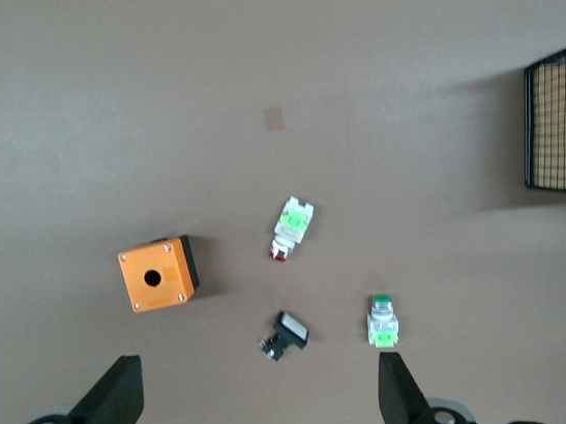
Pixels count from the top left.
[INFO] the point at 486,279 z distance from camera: 53.7cm.
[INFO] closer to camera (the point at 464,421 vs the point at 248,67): The point at 464,421.
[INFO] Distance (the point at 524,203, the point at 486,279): 11.3cm.
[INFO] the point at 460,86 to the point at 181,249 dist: 41.5cm.
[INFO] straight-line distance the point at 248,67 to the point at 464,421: 48.9cm.
